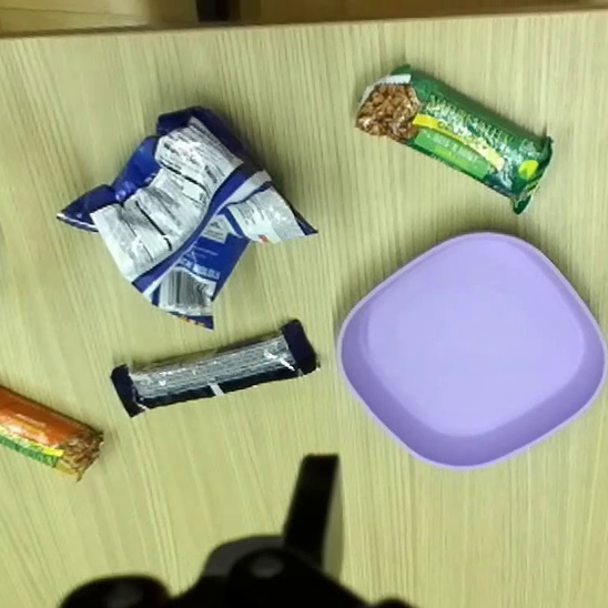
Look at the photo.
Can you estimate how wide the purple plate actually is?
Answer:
0.184 m
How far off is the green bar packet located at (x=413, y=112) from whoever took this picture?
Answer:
0.522 m
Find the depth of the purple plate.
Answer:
0.641 m
